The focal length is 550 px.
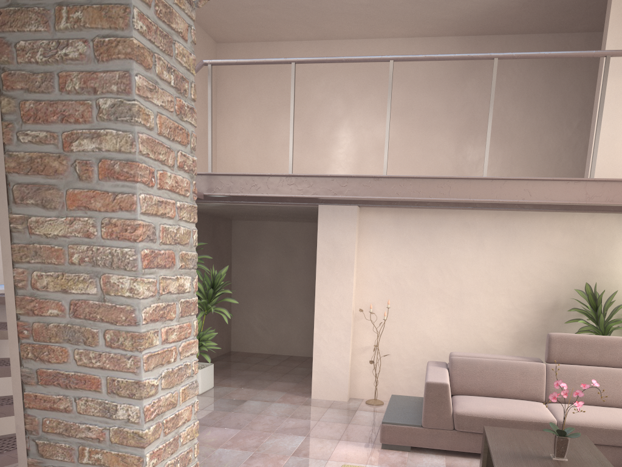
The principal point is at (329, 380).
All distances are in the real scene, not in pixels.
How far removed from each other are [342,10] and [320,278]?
3188mm

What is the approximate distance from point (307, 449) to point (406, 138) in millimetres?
4776

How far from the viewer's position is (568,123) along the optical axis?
22.2ft

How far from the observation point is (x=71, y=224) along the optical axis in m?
1.60

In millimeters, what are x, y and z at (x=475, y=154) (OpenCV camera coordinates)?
(1863, -2896, 7043)

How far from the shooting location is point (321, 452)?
14.2 feet

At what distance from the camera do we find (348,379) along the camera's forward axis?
5888 mm

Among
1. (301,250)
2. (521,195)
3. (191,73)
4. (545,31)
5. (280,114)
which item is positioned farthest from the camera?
(301,250)

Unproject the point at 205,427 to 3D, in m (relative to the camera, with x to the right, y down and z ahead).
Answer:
(-1.09, 0.41, 4.81)

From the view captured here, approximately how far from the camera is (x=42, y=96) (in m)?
1.54

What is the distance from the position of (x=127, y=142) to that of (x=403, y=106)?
21.2 feet

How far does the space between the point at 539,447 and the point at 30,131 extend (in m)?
3.19

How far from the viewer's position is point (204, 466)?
3.92 m

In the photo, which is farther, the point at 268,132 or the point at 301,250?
the point at 301,250

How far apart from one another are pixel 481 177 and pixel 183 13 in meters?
3.54

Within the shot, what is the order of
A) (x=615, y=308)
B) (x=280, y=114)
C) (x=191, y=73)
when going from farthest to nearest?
(x=280, y=114), (x=615, y=308), (x=191, y=73)

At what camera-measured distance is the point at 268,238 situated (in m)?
8.37

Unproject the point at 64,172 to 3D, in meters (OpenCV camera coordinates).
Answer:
(-0.76, -0.59, 1.57)

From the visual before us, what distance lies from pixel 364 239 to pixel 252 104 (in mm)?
3164

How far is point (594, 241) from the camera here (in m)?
5.33

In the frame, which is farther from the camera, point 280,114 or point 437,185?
point 280,114

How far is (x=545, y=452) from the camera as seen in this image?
347 centimetres

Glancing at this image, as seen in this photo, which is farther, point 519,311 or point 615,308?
point 519,311
